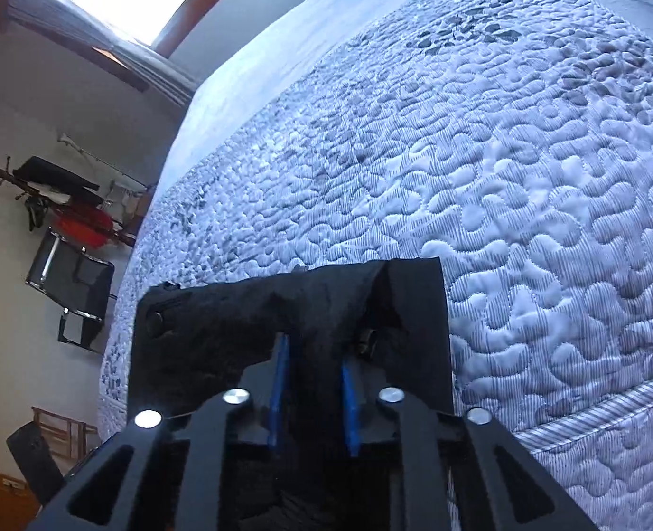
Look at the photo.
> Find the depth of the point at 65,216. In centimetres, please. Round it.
around 159 cm
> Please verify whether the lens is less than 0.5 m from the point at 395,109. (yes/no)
yes
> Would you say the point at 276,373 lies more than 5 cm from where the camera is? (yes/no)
yes
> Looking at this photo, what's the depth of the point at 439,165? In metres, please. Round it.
around 0.22 m
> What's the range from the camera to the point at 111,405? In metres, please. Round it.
around 0.48 m
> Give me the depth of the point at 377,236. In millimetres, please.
around 238 mm
